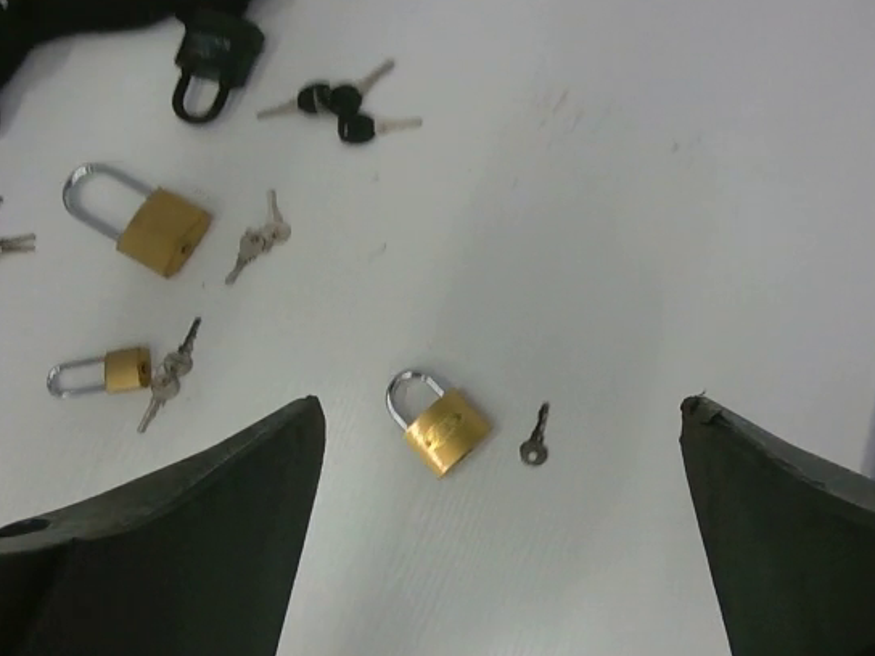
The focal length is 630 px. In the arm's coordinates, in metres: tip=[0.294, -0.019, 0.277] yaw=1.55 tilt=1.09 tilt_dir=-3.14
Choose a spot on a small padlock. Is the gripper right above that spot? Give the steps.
Small padlock: pixel (126, 367)
Where the gripper would land: (525, 447)
Gap right in the image ≈ -0.277 m
Gap up in the image ≈ 0.055 m
Image right, in the arm's axes = (cos(yaw), sin(yaw)) = (cos(1.55), sin(1.55)) = (0.021, 1.000)
Image up, in the arm's axes = (-sin(yaw), cos(yaw)) = (-1.000, 0.021)
Move = gap right · image right + gap up · image up = -0.277 · (0.021, 1.000) + 0.055 · (-1.000, 0.021) = (-0.061, -0.276) m
Goal = tip + move = (0.294, -0.019) + (-0.061, -0.276) = (0.233, -0.295) m
Distance to move = √((-0.061)² + (-0.276)²) = 0.283 m
Lined up (within 0.02 m)? 0.283 ≥ 0.02, so no
